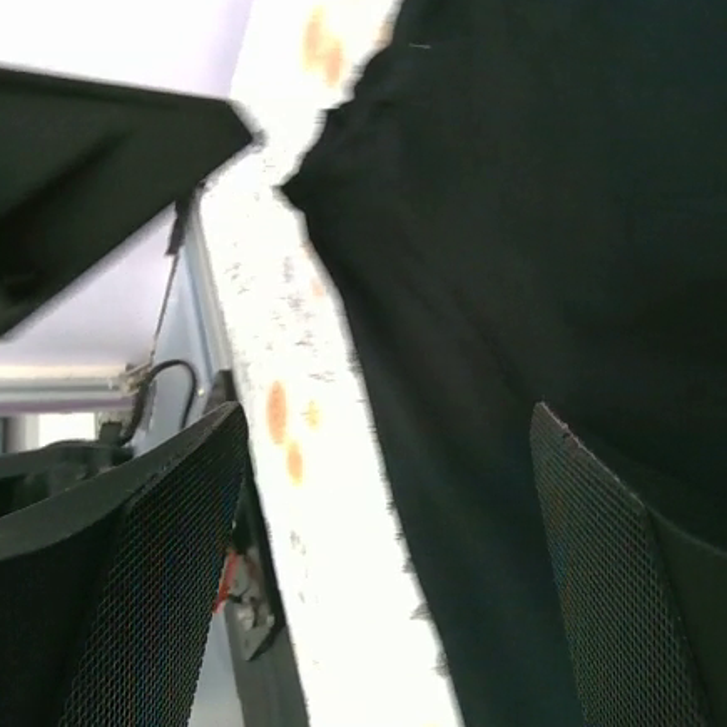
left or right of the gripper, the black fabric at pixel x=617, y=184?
Confirmed: right.
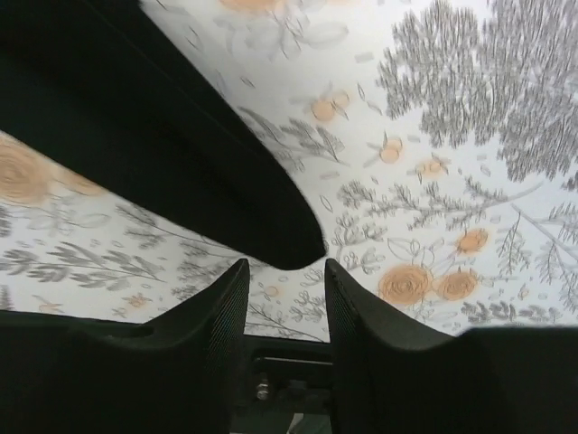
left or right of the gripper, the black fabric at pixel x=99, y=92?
Confirmed: left.
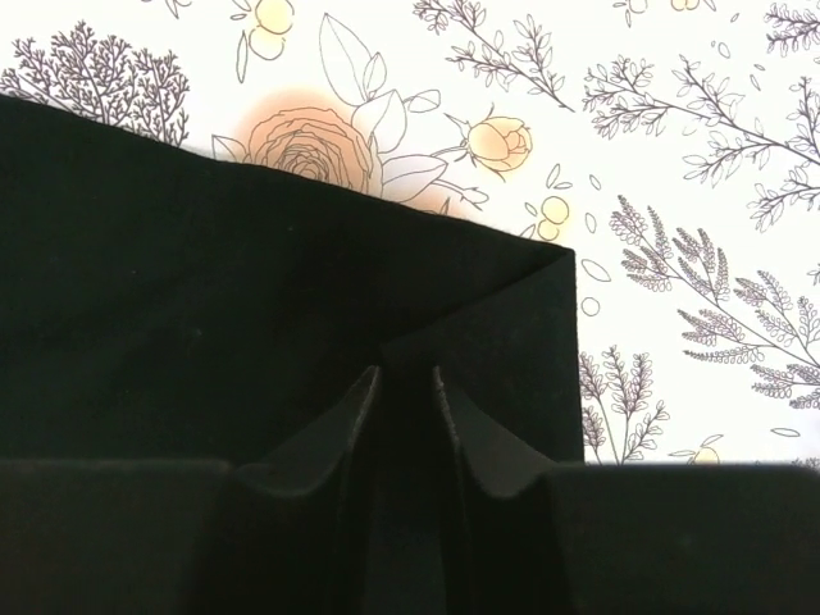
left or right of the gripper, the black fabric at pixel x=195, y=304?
Confirmed: left.
